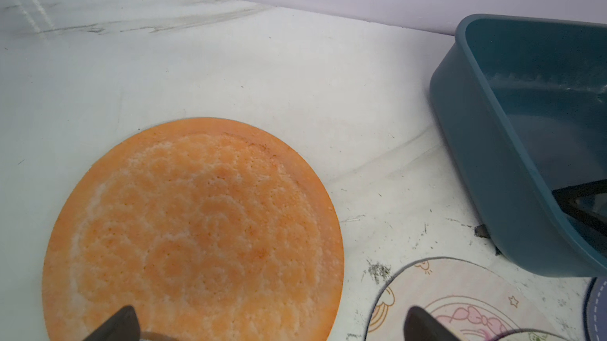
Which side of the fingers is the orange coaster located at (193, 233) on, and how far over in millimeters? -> left: 63 mm
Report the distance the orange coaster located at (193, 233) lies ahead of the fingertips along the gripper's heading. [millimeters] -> 97 mm
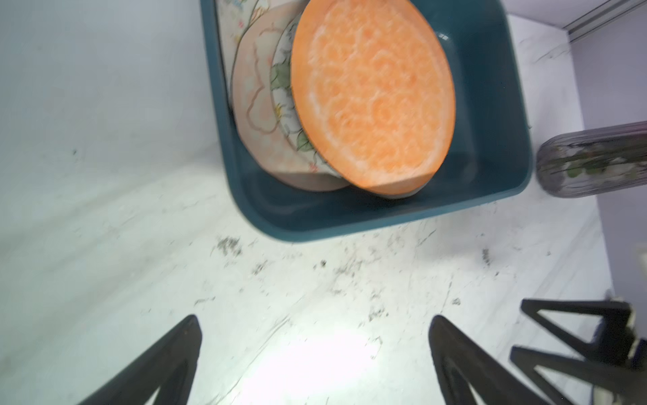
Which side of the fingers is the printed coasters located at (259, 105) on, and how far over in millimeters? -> left: 59 mm
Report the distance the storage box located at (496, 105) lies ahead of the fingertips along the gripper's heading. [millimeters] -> 261 mm
